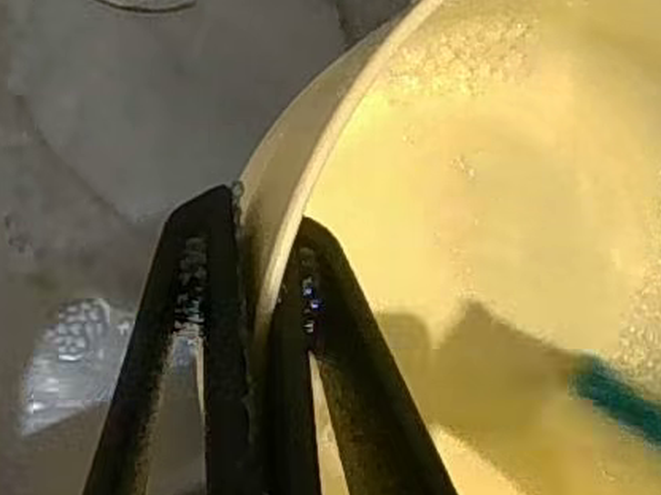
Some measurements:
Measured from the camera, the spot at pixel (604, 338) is 20 cm away.
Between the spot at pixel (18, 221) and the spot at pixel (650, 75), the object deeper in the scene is the spot at pixel (18, 221).
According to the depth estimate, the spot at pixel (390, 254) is 18 cm from the camera.
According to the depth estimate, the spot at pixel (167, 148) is 49 cm from the camera.
